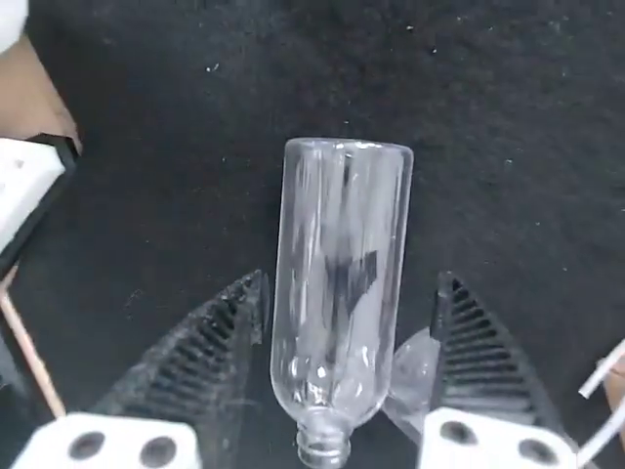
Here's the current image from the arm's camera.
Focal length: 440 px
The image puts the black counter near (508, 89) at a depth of 16.2cm.
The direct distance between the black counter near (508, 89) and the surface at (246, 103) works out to 9.5cm.
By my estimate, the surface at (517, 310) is 17.2cm from the camera.
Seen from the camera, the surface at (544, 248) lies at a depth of 16.9cm.
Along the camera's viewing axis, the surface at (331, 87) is 16.1cm out.
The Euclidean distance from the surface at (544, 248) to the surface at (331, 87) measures 10.1cm.
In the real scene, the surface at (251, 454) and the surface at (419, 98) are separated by 15.2cm, point to point.
